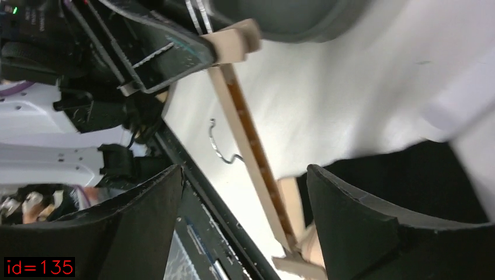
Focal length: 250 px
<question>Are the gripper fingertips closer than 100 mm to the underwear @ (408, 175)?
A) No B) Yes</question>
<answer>A)</answer>
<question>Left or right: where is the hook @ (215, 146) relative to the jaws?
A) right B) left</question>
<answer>B)</answer>
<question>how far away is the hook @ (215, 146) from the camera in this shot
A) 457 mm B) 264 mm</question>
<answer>A)</answer>
